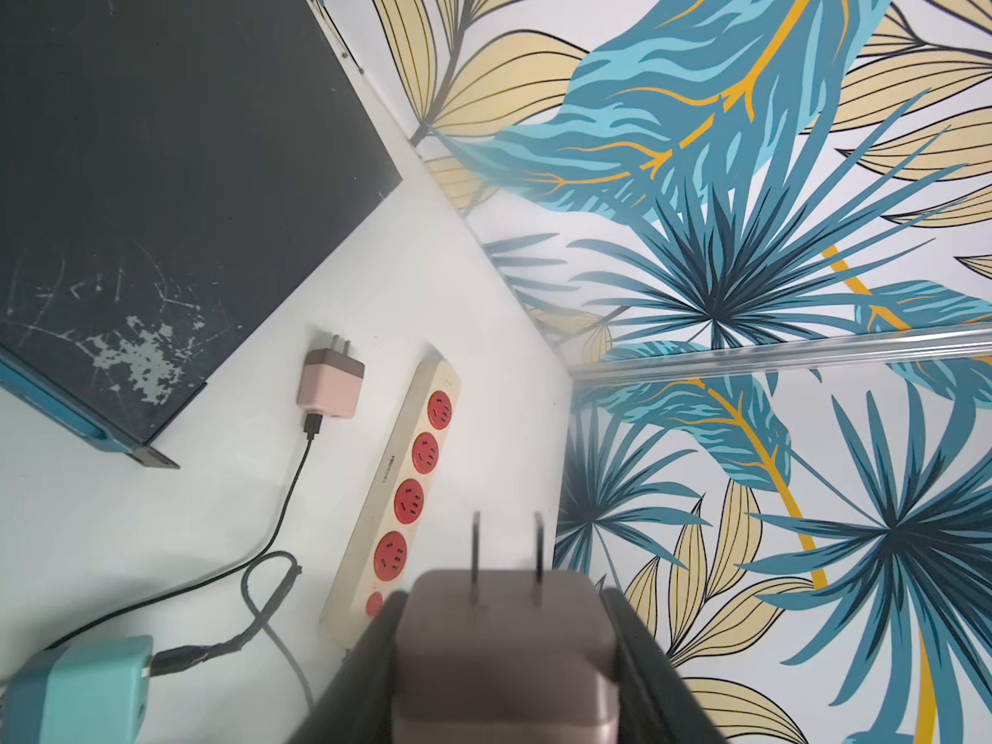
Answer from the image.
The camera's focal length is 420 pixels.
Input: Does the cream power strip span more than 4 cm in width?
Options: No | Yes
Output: Yes
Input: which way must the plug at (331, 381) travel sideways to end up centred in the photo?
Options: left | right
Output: right
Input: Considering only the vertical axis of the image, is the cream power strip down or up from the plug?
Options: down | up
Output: down
